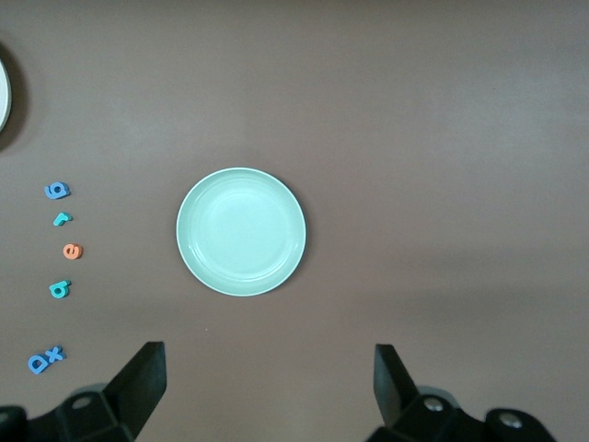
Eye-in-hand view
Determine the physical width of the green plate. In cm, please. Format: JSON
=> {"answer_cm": 20}
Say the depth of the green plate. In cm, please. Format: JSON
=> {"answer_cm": 57}
